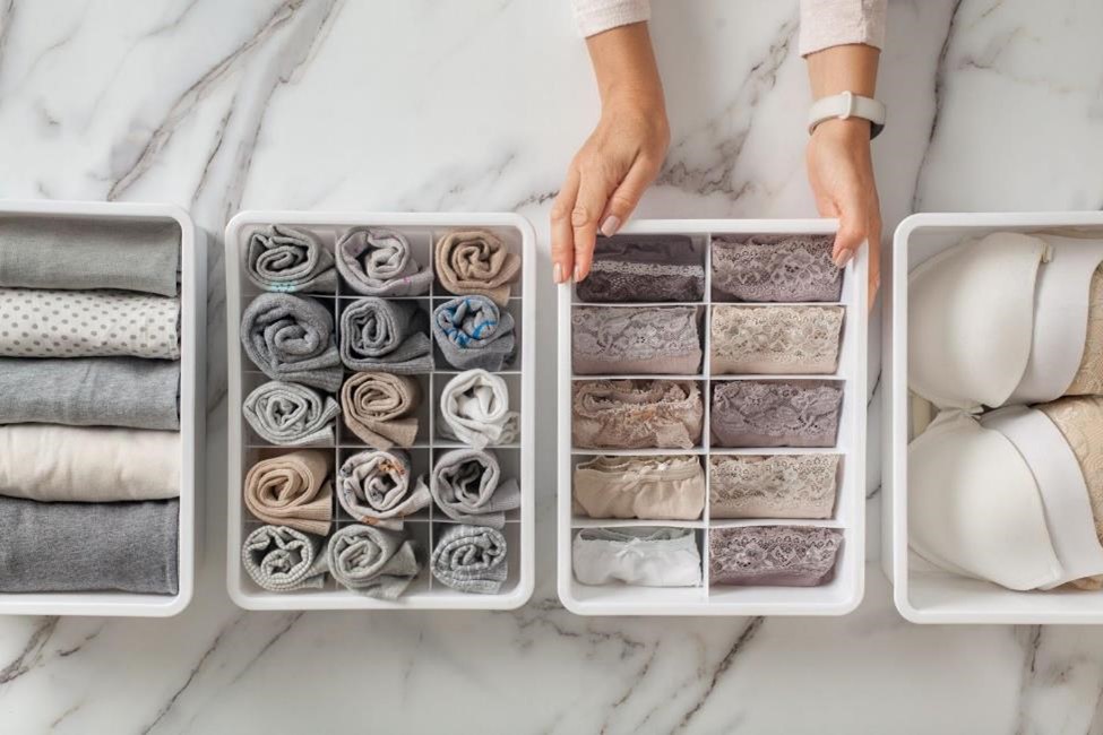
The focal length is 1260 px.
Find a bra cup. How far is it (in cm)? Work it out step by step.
Position in the image: (973, 319)
Endpoints: (944, 407), (1002, 233)
Span in pixels = √((1002 - 944)² + (407 - 233)²) = 183 px
Physical span ≈ 14.5 cm
Distance = focal length × physical span / span in pixels = 1260 × 14.5 / 183 = 99.8 cm
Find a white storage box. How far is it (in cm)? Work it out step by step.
Position in the image: (427, 414)
Endpoints: (376, 214), (396, 607)
Span in pixels = √((396 - 376)² + (607 - 214)²) = 394 px
Physical span ≈ 31.2 cm
Distance = focal length × physical span / span in pixels = 1260 × 31.2 / 394 = 99.8 cm
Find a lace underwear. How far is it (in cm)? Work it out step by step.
Position in the image: (640, 487)
Endpoints: (575, 487), (704, 487)
Span in pixels = 704 - 575 = 129 px
Physical span ≈ 10.3 cm
Distance = focal length × physical span / span in pixels = 1260 × 10.3 / 129 = 100.6 cm
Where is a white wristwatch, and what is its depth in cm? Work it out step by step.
Position in the image: (847, 110)
Endpoints: (809, 110), (884, 112)
Span in pixels = √((884 - 809)² + (112 - 110)²) = 75 px
Physical span ≈ 6.0 cm
Distance = focal length × physical span / span in pixels = 1260 × 6.0 / 75 = 100.8 cm
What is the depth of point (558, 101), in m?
1.054
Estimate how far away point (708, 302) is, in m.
0.986
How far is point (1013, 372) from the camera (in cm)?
97.9
